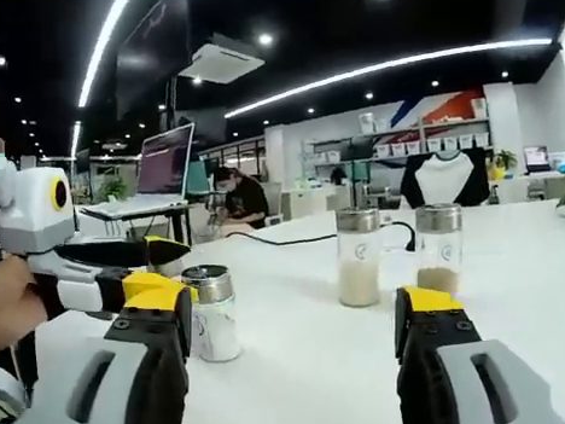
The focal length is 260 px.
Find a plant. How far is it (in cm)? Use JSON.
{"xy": [506, 161], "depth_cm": 215.7}
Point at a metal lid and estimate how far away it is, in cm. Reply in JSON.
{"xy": [353, 219], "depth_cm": 28.0}
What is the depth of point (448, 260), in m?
0.218
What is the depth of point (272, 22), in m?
2.860
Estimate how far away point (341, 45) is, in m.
3.519
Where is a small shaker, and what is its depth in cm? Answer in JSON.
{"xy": [438, 221], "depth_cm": 22.3}
